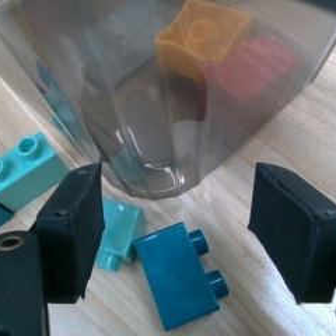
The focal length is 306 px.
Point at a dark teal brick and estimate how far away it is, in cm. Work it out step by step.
Location: (180, 273)
Endpoints: (164, 229), (198, 316)
Span in the image = sqrt((198 - 164)^2 + (316 - 229)^2) = 93 px
True span ≈ 3.1 cm
Distance from the camera = focal length * true span / span in the image = 306 * 3.1 / 93 = 10.2 cm
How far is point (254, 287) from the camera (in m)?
0.11
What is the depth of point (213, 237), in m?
0.12
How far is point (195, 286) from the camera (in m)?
0.10
